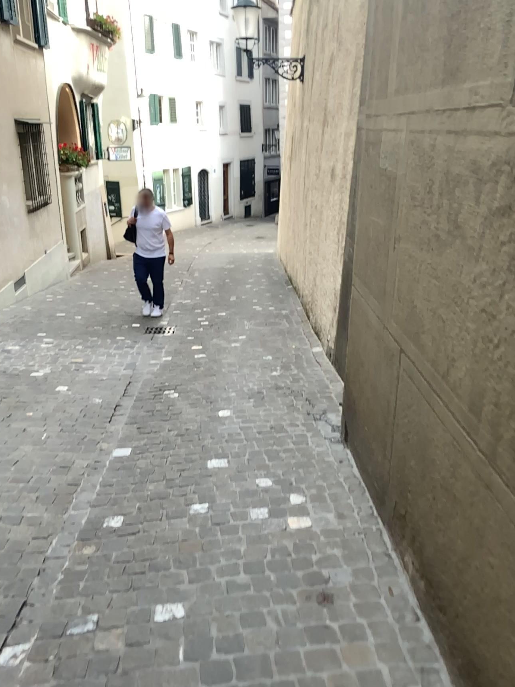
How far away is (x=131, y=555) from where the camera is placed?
2.68 meters

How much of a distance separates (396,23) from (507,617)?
2.36m

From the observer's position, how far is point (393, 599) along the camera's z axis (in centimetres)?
232

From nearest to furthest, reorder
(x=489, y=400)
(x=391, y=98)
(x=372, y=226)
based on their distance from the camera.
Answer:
(x=489, y=400) → (x=391, y=98) → (x=372, y=226)

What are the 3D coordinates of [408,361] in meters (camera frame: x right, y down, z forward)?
(0.60, 0.07, 2.49)

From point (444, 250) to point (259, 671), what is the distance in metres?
1.46

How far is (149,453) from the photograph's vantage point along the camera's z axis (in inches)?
146

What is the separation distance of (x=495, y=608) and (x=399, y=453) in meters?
1.04

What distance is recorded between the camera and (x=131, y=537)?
9.26ft

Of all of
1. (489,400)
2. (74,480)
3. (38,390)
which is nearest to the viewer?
(489,400)

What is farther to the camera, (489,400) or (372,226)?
(372,226)

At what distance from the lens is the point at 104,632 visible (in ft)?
7.26

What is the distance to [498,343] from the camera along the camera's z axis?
1.63 metres

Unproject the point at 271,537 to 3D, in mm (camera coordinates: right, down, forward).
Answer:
(61, 847, 2774)

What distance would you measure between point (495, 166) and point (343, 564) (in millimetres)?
1659

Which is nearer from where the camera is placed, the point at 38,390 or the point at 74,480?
the point at 74,480

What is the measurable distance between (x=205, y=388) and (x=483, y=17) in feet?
11.6

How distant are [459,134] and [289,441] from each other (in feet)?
7.53

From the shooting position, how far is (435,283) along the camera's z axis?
7.02 ft

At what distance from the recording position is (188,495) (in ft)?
10.5

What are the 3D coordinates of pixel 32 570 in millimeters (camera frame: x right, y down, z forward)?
(-913, 920, 2593)

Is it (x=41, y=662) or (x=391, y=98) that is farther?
(x=391, y=98)

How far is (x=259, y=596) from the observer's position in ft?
7.76
